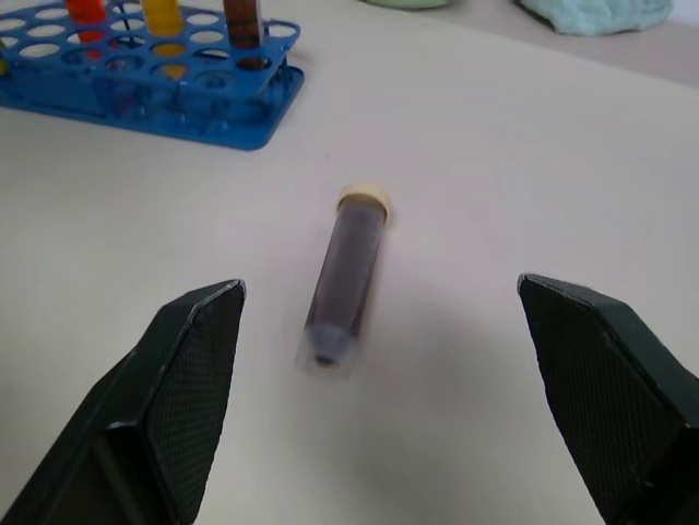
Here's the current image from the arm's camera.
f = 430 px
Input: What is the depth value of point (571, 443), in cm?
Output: 7.9 centimeters
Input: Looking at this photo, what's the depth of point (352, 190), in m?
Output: 0.251 meters
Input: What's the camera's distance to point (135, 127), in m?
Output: 0.318 meters
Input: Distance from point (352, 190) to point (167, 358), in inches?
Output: 7.8 inches
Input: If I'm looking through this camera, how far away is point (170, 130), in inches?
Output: 12.5 inches
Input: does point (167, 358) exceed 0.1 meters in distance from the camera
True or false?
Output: false
